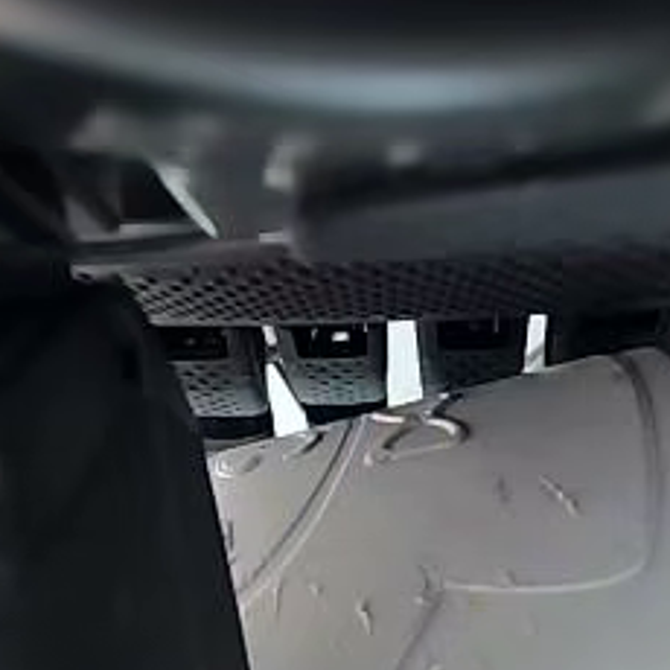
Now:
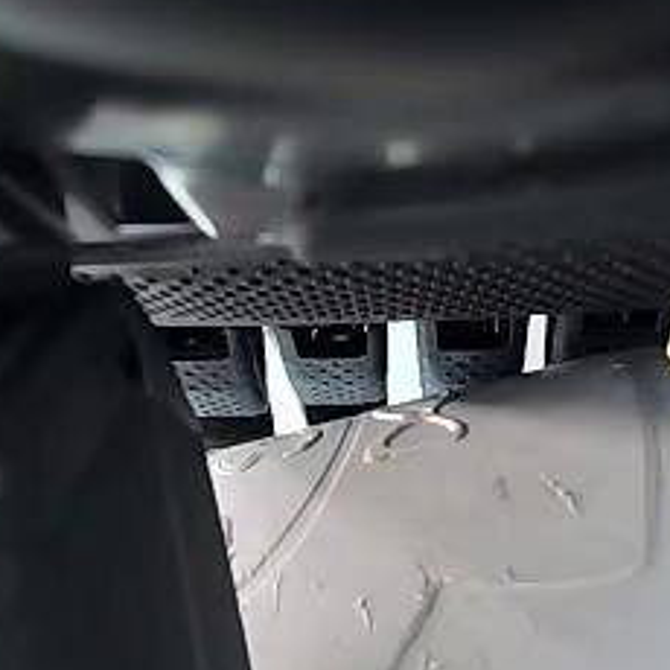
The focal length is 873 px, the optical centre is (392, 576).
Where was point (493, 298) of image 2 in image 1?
on the gripper
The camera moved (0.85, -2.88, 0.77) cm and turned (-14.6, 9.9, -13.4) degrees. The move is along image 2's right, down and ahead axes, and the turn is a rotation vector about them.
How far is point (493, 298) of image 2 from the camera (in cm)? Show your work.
Match in image 1: it moves with the camera, so can't triangulate
Depth by eye ≈ 8.7 cm
